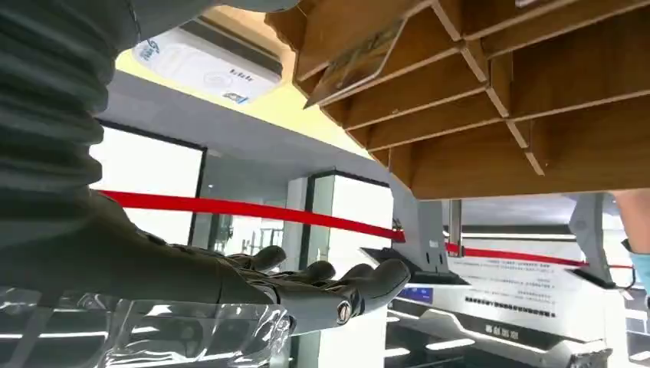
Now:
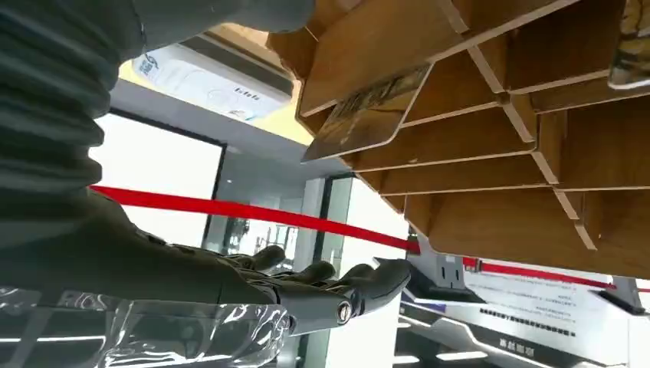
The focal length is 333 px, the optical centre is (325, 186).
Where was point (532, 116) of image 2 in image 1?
[484, 61]
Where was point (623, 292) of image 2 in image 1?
[595, 268]
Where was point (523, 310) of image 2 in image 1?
[506, 295]
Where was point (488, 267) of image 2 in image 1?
[470, 251]
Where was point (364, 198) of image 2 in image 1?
[347, 193]
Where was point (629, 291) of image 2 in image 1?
[601, 267]
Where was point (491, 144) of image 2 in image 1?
[455, 87]
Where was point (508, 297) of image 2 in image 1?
[491, 284]
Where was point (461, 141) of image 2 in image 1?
[432, 89]
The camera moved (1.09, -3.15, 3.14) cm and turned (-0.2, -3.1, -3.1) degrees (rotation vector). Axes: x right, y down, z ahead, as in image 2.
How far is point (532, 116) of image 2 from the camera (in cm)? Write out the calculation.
Same point in image 1: (484, 61)
Lens distortion: small
Without the rotation = (484, 61) rotated by (0.2, 3.1, 3.1) degrees = (514, 66)
Shift in y = 66 - 116 = -50 px
Pixels from centre = 66 - 186 = -120 px
Depth = (focal length * move down - pixels from centre * move ahead) / shift = (333 * (-3.15) - (-120) * 3.14) / (-50) = (-1048.95 - (-376.8)) / (-50) = -672.15 / (-50) = 13.4 cm
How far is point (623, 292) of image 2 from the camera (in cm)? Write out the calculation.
Same point in image 1: (595, 268)
Lens distortion: small
Without the rotation = (595, 268) rotated by (0.2, 3.1, 3.1) degrees = (621, 286)
Shift in y = 286 - 292 = -6 px, too small to triangulate
Depth by eye: about 246.7 cm
